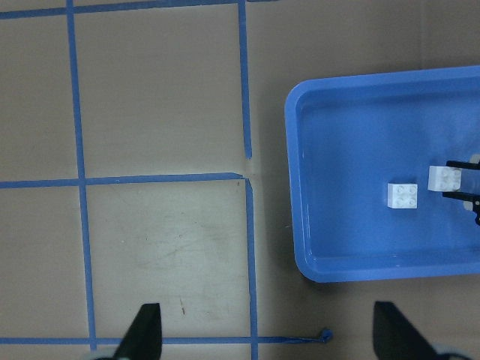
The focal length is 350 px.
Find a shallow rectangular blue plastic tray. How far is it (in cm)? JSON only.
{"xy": [364, 133], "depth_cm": 47.5}
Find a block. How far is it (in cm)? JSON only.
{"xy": [402, 194], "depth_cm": 45.8}
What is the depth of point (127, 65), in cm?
48.7
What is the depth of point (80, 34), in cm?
48.7
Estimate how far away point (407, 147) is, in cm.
47.3
